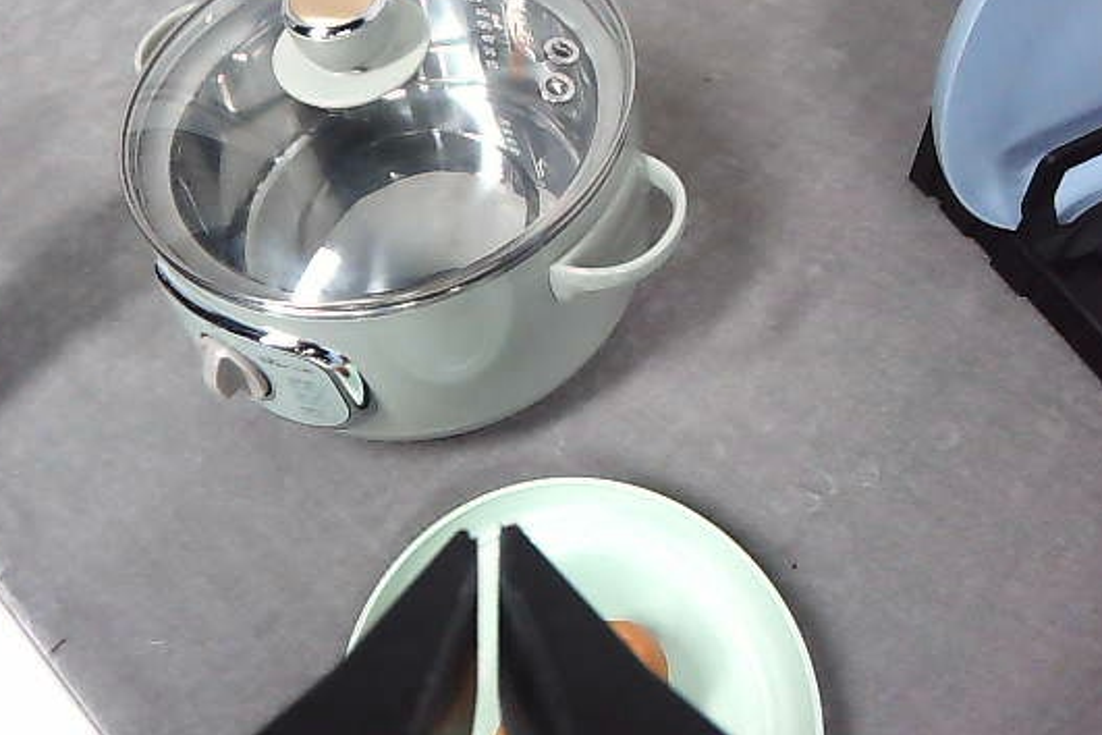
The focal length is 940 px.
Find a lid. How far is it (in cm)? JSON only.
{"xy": [368, 142], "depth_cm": 54.8}
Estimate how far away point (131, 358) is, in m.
0.550
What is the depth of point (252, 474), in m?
0.497
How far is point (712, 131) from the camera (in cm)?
57.2
